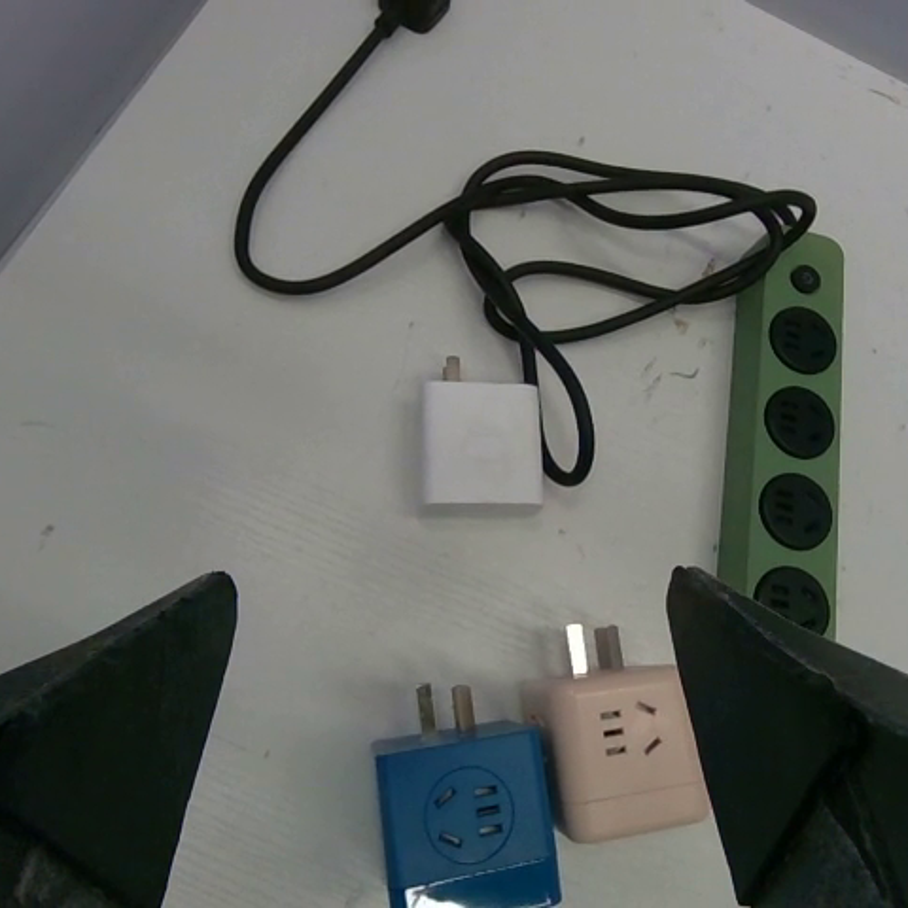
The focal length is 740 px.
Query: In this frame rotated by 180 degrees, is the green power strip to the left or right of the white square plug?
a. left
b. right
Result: a
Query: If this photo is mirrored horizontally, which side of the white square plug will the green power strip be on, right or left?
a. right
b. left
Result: b
